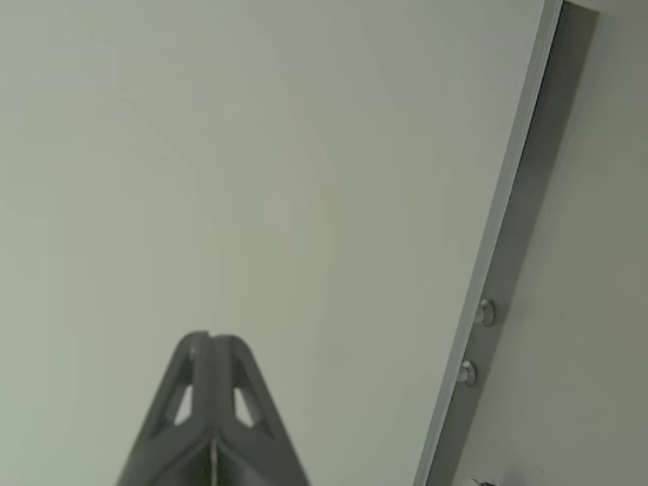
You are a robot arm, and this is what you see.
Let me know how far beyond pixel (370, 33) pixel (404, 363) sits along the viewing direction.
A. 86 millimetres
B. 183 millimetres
B
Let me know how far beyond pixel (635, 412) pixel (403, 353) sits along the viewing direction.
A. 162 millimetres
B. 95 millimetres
A
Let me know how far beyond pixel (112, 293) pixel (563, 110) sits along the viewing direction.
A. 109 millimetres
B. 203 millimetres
A
